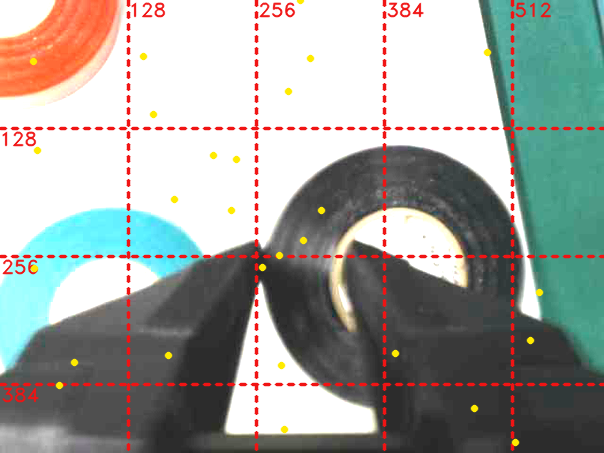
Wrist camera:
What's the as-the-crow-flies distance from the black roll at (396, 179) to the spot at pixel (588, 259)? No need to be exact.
6 in
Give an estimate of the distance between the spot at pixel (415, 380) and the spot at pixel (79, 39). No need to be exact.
6 in
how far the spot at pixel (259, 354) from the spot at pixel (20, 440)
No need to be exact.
6 in
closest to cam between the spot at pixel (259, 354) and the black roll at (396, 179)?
the black roll at (396, 179)
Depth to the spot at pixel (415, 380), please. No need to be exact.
3 in
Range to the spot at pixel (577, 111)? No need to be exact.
11 in
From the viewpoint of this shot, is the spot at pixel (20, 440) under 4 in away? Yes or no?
yes
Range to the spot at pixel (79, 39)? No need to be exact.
8 in
